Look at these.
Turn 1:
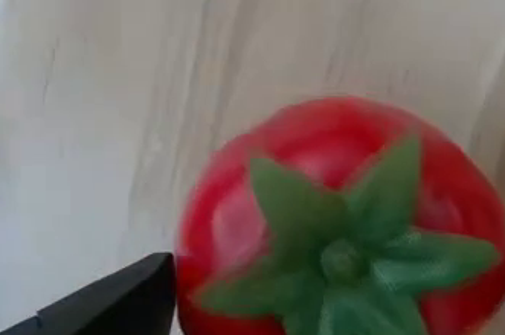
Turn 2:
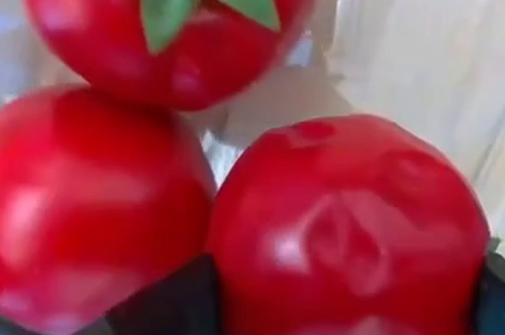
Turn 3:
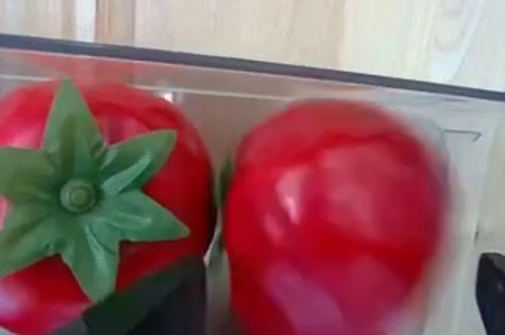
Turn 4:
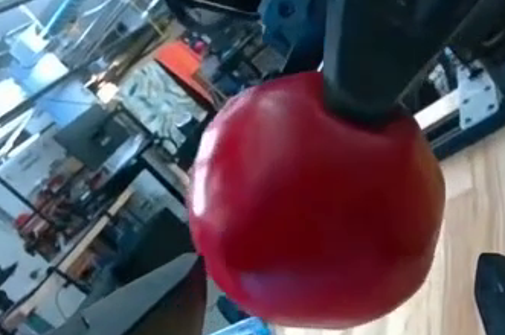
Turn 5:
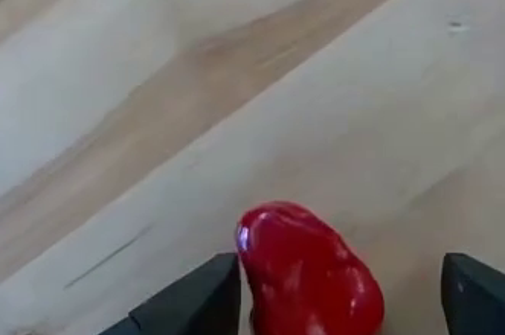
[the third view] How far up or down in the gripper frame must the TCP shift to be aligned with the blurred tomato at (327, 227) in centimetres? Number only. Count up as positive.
1.6

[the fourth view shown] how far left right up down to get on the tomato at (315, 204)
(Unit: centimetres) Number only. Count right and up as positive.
[-0.7, 1.5]

